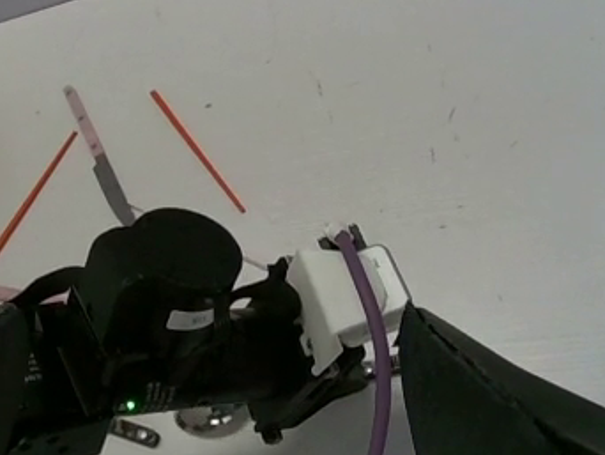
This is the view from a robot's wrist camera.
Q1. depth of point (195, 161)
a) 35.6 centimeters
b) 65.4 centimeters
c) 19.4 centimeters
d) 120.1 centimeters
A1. b

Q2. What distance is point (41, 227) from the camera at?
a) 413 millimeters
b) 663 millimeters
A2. b

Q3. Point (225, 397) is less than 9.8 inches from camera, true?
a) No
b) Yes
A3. a

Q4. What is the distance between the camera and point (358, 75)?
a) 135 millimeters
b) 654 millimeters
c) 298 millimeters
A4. b

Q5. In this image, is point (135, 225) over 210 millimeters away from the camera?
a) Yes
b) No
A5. a

